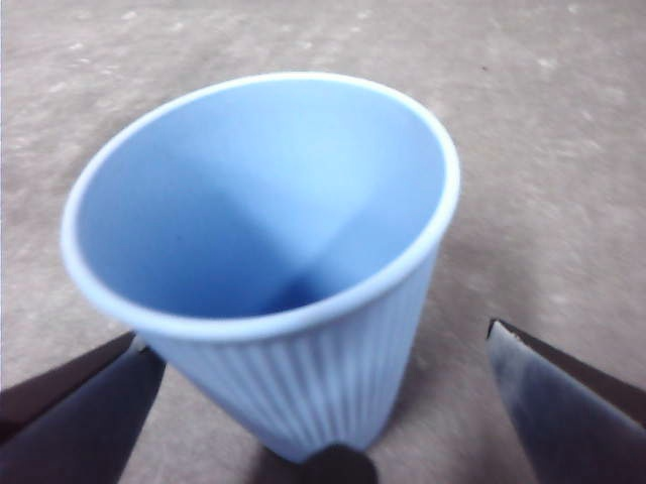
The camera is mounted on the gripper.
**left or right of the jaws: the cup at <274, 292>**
Left.

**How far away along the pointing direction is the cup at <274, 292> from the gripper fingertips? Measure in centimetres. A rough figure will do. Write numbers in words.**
Four centimetres.

